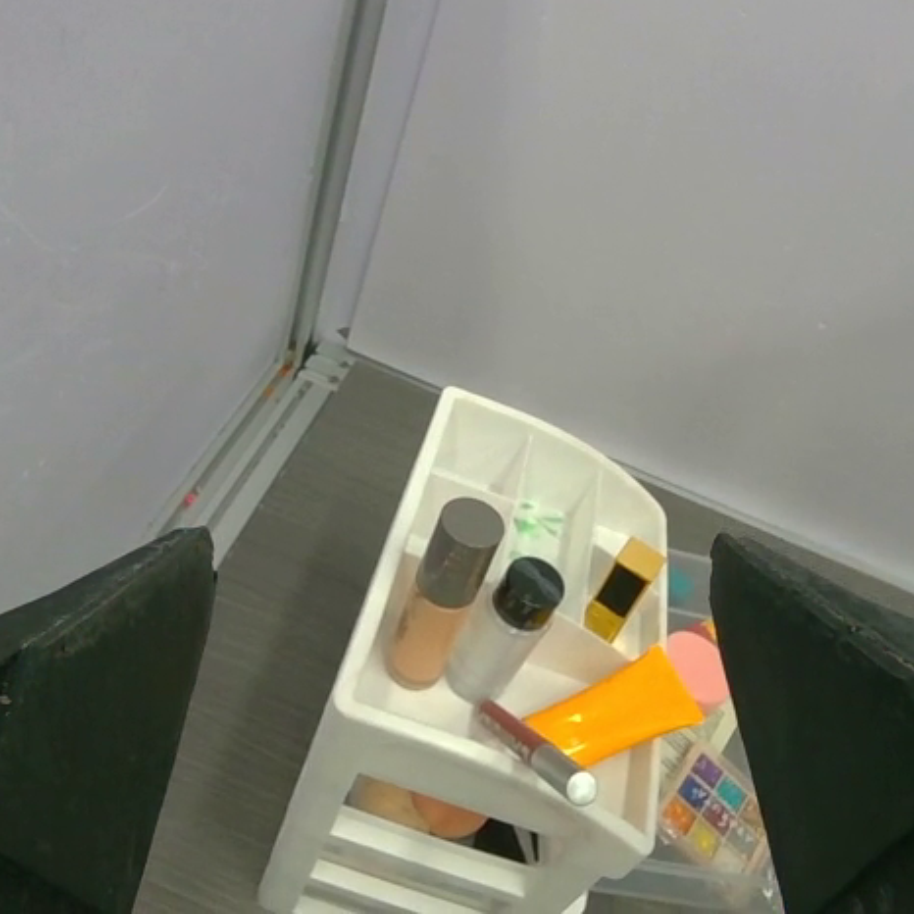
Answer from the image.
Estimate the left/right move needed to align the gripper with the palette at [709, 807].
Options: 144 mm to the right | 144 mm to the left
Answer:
144 mm to the right
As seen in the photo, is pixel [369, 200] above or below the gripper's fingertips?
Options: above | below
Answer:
above
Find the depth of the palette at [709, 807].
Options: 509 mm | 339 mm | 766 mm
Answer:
509 mm
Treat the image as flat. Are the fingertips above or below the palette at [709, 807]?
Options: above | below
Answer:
above
